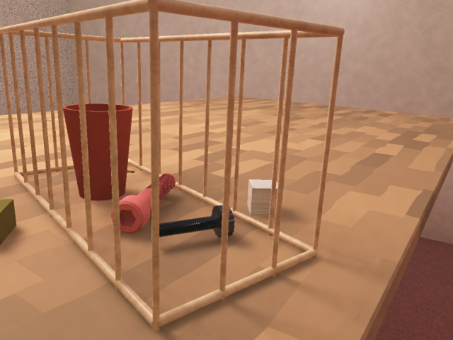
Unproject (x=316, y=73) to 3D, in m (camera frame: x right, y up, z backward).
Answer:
(0.587, 0.634, -2.468)

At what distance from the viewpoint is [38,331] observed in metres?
0.213

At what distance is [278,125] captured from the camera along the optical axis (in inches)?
12.60

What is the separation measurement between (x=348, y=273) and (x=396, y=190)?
0.827ft

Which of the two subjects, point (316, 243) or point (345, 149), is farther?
point (345, 149)

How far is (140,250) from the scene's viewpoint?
309 mm

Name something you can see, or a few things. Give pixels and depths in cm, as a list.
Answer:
- block (260, 197): 38.7 cm

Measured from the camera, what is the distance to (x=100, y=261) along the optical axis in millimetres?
276

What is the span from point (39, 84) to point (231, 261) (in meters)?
0.227

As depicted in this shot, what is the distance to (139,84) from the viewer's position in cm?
50.1

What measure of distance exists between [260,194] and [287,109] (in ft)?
0.505

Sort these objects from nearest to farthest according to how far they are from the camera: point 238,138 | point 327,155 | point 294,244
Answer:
point 327,155
point 294,244
point 238,138

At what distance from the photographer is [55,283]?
10.19 inches

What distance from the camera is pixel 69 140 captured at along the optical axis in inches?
15.78

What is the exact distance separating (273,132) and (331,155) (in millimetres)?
228

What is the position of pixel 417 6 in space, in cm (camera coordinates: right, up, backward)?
(107.6, 92.4, -212.2)

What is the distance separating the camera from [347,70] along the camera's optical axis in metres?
2.373

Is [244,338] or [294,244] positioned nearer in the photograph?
[244,338]
